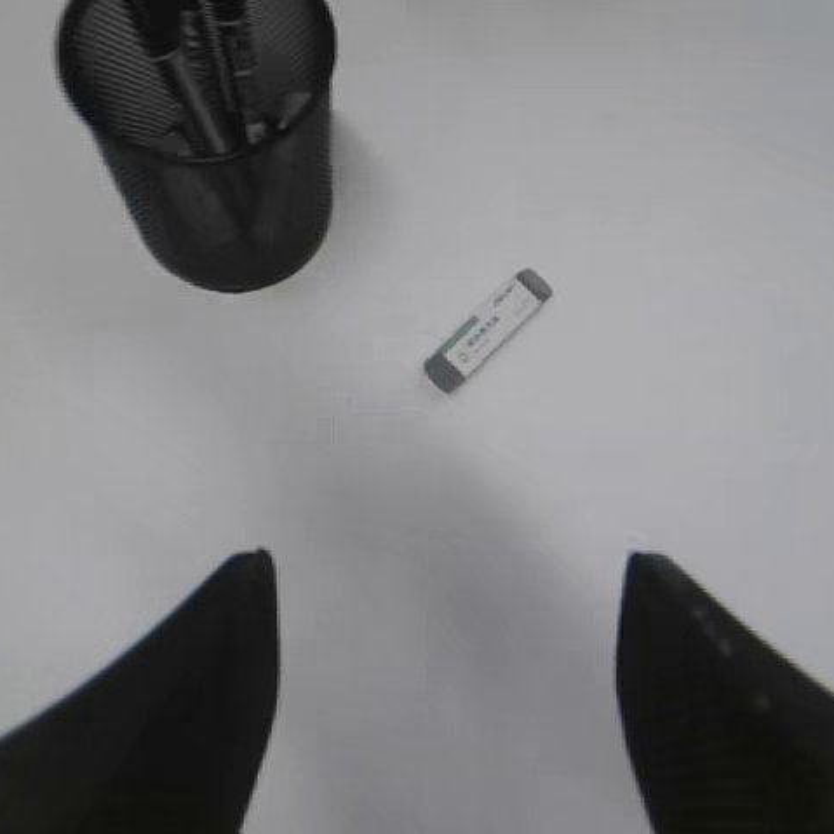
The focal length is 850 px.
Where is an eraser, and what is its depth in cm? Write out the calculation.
Position in the image: (511, 307)
Opposite edges: (434, 381), (540, 279)
Size in pixels = √((540 - 434)² + (381 - 279)²) = 147 px
True size ≈ 5.7 cm
Distance = focal length × true size / size in pixels = 850 × 5.7 / 147 = 33.0 cm
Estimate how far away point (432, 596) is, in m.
0.293
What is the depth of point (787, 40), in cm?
38.7
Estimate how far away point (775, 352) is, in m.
0.340
